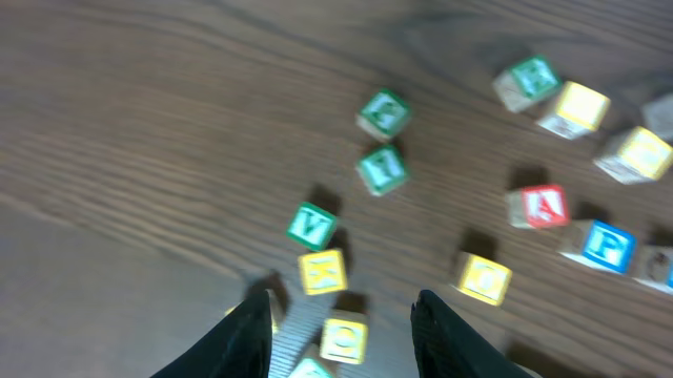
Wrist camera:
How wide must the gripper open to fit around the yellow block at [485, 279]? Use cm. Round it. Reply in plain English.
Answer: Best guess: 3cm.
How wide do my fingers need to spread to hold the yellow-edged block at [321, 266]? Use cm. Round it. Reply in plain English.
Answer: It measures about 3cm.
